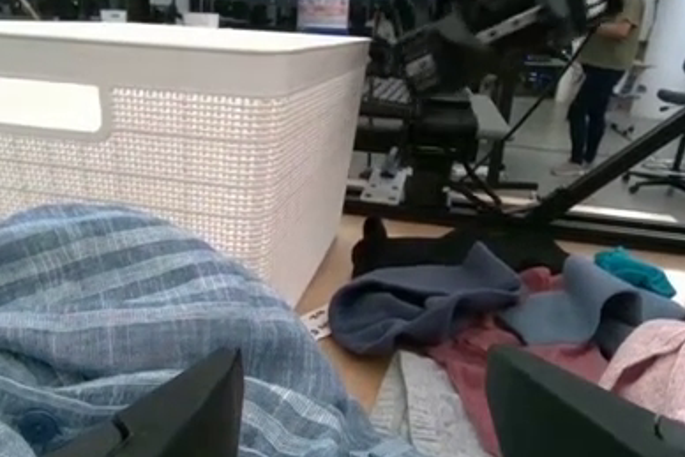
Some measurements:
I can touch the white basket at (112,145) with my fingertips by moving 12.6 centimetres to the left, 0.7 centimetres up and 24.1 centimetres forward.
